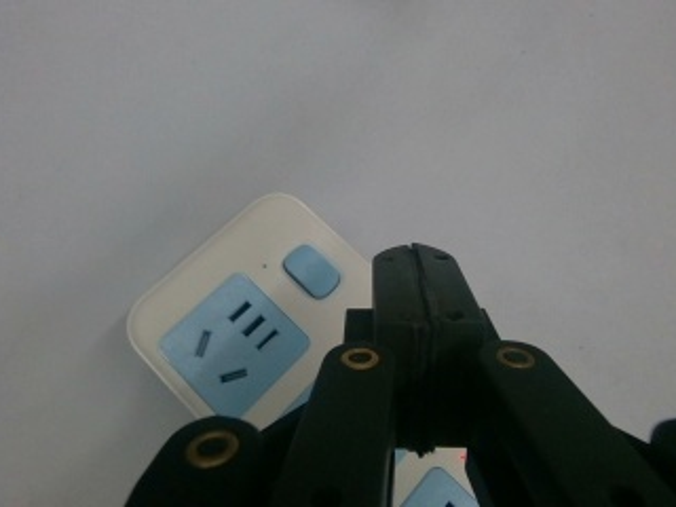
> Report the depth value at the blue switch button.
0.149 meters
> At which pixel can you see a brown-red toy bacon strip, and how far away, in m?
Can't see any brown-red toy bacon strip
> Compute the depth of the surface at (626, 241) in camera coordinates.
0.189 meters
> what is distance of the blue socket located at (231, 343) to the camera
0.142 meters
